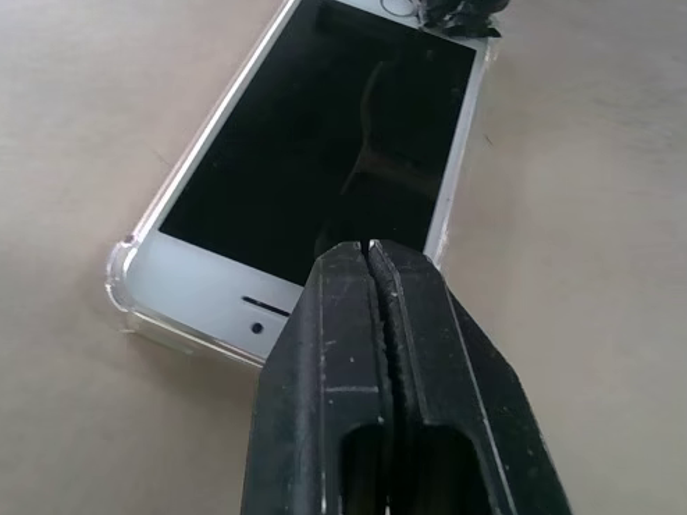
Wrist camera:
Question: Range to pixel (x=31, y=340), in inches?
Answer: Close to 3.5 in.

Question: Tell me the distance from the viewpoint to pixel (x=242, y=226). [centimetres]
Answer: I'd estimate 10.4 cm.

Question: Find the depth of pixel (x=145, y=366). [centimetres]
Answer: That's 9.0 cm.

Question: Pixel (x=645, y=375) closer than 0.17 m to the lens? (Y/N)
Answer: Y

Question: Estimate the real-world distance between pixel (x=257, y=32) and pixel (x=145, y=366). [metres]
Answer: approx 0.087 m

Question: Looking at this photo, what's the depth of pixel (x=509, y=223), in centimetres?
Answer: 11.7 cm or so.

